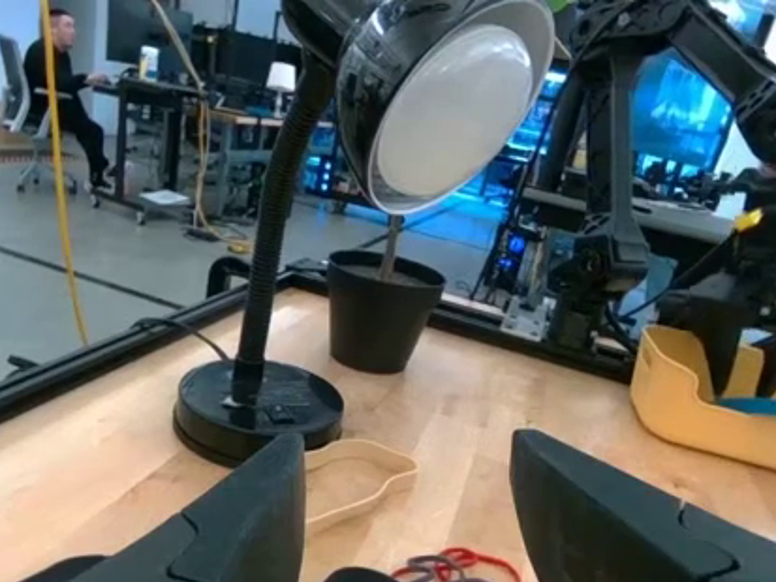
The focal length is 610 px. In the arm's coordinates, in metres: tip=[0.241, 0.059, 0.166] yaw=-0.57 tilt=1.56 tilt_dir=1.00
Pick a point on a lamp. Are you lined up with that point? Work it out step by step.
Lamp: at (429, 66)
Spot straight below the gripper: below the picture
Gap right in the picture ≈ 0.010 m
Gap up in the picture ≈ 0.213 m
Picture right, in the arm's axes = (cos(yaw), sin(yaw)) = (cos(-0.57), sin(-0.57)) = (0.842, -0.540)
Picture up, in the arm's axes = (-sin(yaw), cos(yaw)) = (0.540, 0.842)
Move = gap right * picture right + gap up * picture up = 0.010 * (0.842, -0.540) + 0.213 * (0.540, 0.842) = (0.123, 0.174) m
Target = tip + move = (0.241, 0.059) + (0.123, 0.174) = (0.364, 0.233) m
Length of the move = sqrt(0.123^2 + 0.174^2) = 0.213 m
Lined up (within 0.02 m)? 0.213 >= 0.02, so no
